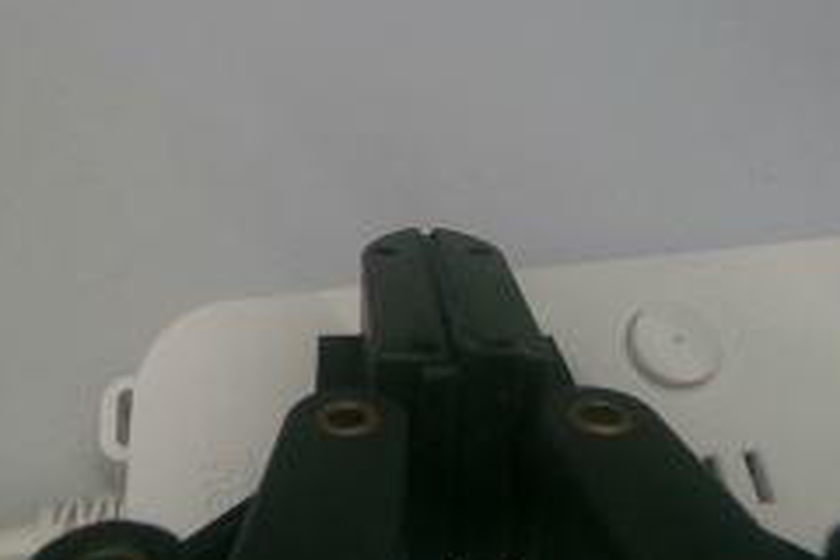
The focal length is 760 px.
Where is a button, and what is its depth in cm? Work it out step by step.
Position in the image: (673, 351)
Edges: (628, 344), (719, 344)
Apparent size = 719 - 628 = 91 px
Physical size ≈ 1.5 cm
Distance from the camera = focal length * physical size / apparent size = 760 * 1.5 / 91 = 12.5 cm
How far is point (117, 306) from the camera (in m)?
0.162
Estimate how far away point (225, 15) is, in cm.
20.4
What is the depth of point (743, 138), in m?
0.183
